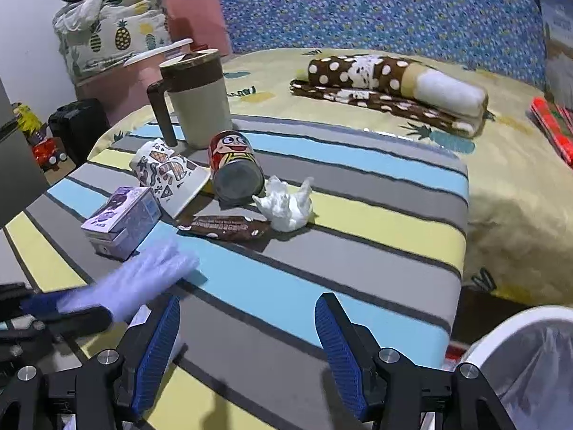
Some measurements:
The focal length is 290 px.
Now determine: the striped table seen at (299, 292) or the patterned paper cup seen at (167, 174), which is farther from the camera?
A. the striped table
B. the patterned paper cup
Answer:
B
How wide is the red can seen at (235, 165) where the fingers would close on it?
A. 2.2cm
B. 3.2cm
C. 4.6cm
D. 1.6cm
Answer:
C
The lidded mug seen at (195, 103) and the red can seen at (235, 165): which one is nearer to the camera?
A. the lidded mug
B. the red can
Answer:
B
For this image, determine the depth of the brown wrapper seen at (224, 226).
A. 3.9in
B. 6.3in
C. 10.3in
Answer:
C
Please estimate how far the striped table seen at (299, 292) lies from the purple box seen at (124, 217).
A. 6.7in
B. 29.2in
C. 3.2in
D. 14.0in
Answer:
A
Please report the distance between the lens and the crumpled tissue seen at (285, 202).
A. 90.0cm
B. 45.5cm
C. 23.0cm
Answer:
C
